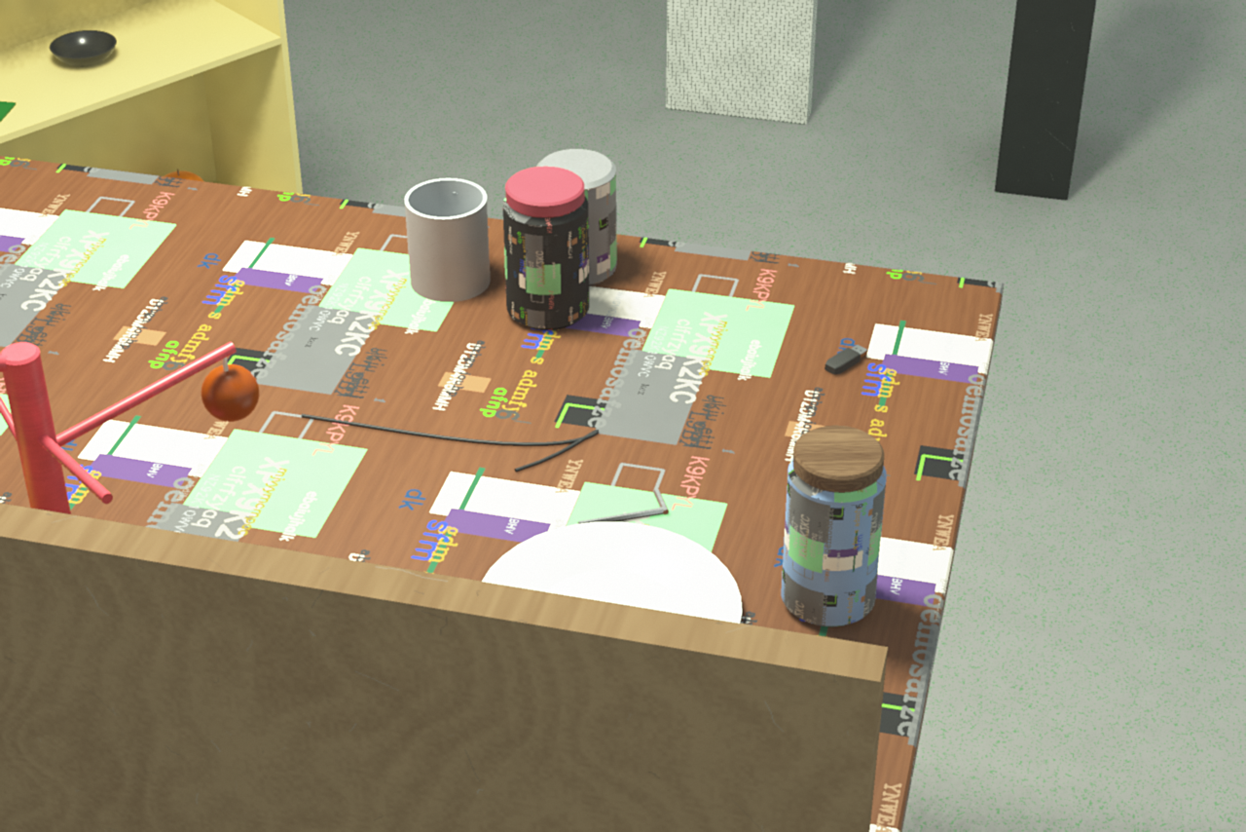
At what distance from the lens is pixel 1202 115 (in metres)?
4.106

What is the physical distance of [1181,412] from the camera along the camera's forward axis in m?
3.286

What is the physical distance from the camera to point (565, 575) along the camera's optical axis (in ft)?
5.265

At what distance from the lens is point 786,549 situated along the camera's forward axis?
5.081 feet

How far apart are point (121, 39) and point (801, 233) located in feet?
4.351

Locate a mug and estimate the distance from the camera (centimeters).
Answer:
[448,240], 189.4 centimeters

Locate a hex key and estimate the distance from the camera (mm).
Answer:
(634,514), 1667 mm

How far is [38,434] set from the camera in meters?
1.455

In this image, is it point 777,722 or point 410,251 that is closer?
point 777,722

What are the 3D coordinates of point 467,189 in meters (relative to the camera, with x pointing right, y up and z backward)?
(-0.144, 0.209, -1.939)

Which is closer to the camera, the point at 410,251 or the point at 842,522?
the point at 842,522

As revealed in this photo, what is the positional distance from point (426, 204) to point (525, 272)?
0.149m

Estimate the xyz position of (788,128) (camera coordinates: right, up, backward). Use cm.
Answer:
(32.2, 55.8, -406.3)

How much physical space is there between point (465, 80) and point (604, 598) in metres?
2.786

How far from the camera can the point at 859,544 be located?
1515 mm

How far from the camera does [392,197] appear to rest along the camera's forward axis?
12.605 ft

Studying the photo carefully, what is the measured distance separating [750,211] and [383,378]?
204.4 centimetres

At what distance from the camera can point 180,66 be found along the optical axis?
111.59 inches

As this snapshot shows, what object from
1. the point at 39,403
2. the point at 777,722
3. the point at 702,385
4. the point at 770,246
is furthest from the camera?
the point at 770,246
